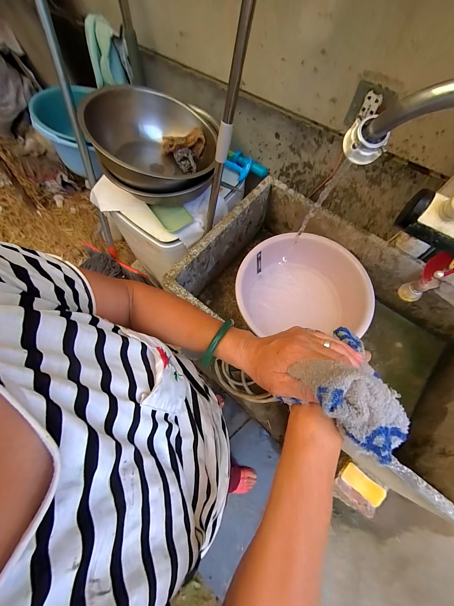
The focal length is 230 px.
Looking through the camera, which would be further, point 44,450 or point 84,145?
point 84,145

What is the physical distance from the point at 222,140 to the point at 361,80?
0.987ft

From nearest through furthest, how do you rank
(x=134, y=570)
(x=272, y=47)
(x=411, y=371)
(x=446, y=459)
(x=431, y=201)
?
1. (x=134, y=570)
2. (x=431, y=201)
3. (x=446, y=459)
4. (x=272, y=47)
5. (x=411, y=371)

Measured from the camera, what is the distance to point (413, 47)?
1.355 ft

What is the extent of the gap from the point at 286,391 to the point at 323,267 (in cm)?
58.3

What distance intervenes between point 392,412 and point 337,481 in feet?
2.015

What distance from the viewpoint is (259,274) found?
79.9 cm

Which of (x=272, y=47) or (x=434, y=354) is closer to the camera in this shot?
(x=272, y=47)

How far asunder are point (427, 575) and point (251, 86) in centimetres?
205.8

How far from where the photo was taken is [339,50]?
489 millimetres

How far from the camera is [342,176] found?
0.651m

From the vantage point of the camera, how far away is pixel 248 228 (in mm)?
787

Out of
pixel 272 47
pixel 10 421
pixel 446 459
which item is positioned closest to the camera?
pixel 10 421

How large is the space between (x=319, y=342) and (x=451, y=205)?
0.243 meters

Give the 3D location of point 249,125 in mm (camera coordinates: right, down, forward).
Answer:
(70, -545, 715)

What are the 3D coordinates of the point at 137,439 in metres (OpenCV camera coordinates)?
(-0.087, 0.132, 0.227)

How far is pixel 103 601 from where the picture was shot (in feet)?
0.486

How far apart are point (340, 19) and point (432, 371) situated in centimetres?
90.0

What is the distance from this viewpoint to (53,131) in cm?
77.3

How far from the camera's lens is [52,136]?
0.786 meters

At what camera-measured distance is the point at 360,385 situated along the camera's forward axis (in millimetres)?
188

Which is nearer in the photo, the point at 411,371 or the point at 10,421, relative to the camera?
the point at 10,421

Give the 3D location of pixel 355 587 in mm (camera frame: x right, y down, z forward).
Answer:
(566, 1250, 1025)
